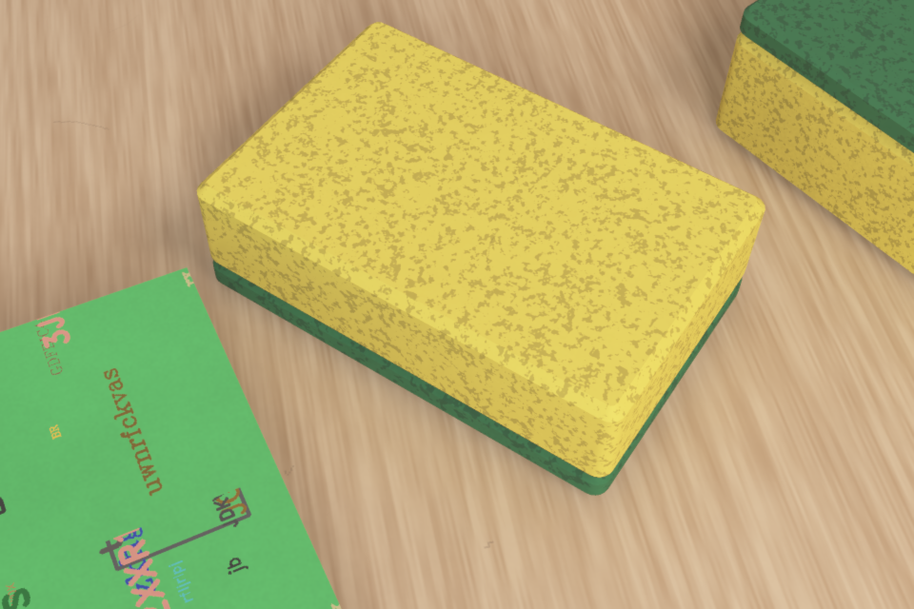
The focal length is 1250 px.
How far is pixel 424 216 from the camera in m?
0.234

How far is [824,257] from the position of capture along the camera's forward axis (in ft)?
0.878

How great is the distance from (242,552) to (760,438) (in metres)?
0.102

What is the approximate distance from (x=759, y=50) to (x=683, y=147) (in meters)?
0.030

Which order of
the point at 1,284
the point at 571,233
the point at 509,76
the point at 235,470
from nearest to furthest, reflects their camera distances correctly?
the point at 235,470 < the point at 571,233 < the point at 1,284 < the point at 509,76

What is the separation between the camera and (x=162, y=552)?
0.200 metres

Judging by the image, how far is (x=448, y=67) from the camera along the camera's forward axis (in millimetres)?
259

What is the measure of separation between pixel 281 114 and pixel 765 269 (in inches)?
4.18

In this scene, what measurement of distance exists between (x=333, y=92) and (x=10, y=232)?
7.7 centimetres

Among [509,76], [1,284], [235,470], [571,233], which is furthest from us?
[509,76]

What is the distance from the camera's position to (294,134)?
246 millimetres

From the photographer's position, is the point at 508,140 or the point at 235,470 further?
the point at 508,140

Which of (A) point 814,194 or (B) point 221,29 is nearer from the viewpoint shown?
(A) point 814,194

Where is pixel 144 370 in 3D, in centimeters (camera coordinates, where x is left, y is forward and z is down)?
(5.5, 22.0, 1.2)

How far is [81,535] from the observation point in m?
0.201

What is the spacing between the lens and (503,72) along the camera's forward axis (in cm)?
30.0

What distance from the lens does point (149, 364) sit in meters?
0.221

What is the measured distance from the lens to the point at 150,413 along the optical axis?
0.215 m

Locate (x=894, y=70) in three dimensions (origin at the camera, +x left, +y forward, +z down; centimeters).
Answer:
(-8.8, 25.2, -4.7)

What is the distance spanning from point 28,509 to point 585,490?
98mm

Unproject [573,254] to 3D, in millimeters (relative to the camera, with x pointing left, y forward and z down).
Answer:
(-21, 230, -9)
